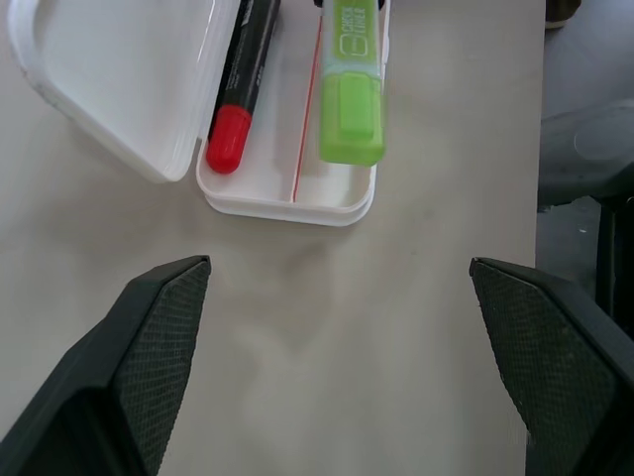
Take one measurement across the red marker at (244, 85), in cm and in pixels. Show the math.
Physical size ≈ 1.8 cm
Edge pixels: (222, 80), (258, 89)
Size in the image = √((258 - 222)² + (89 - 80)²) = 37 px
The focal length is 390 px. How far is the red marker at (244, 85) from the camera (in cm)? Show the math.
Depth = focal length · physical size / size in the image = 390 · 1.8 / 37 = 19.0 cm
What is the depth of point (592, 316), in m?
0.066
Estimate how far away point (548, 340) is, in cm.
7.0
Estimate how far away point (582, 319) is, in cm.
6.5
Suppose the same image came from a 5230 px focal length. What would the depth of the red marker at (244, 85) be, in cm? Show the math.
Depth = focal length · physical size / size in the image = 5230 · 1.8 / 37 = 254.4 cm
